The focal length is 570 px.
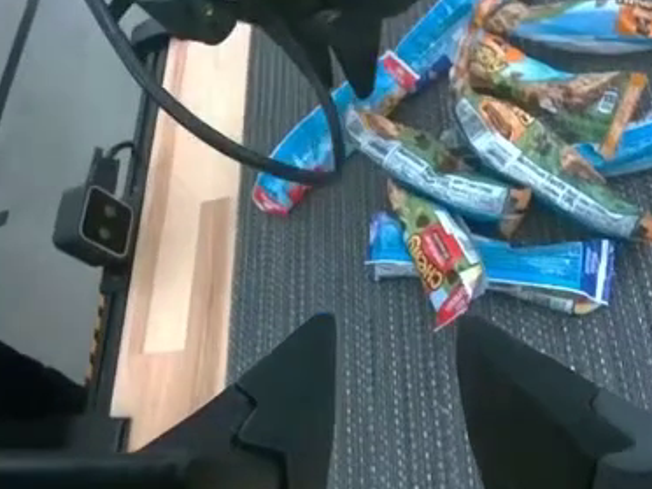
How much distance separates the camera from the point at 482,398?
0.089 meters

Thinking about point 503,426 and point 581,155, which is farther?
point 581,155

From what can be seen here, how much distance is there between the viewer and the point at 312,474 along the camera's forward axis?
77mm

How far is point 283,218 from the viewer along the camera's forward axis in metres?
0.390

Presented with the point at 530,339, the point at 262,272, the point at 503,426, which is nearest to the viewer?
the point at 503,426

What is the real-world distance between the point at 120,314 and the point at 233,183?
0.407 feet

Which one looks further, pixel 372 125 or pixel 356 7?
pixel 372 125

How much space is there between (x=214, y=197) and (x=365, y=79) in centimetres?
14.9

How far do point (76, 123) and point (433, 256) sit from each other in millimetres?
1852

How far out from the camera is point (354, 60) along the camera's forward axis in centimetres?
32.7

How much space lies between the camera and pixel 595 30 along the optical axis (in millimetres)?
332

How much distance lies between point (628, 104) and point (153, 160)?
34.3cm

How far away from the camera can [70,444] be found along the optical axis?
0.372m

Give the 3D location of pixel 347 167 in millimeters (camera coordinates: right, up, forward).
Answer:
(15, 52, 387)

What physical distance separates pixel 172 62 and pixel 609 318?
405mm

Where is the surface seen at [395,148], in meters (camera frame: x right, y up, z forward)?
(0.039, 0.054, 0.320)

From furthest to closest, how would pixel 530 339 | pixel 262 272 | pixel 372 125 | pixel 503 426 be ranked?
pixel 262 272, pixel 372 125, pixel 530 339, pixel 503 426

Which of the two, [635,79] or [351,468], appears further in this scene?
[351,468]

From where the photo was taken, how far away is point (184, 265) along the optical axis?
0.406 meters

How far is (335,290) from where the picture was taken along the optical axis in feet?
1.159

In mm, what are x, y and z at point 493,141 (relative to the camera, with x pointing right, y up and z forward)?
(89, 55, 301)

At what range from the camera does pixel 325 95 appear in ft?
1.189
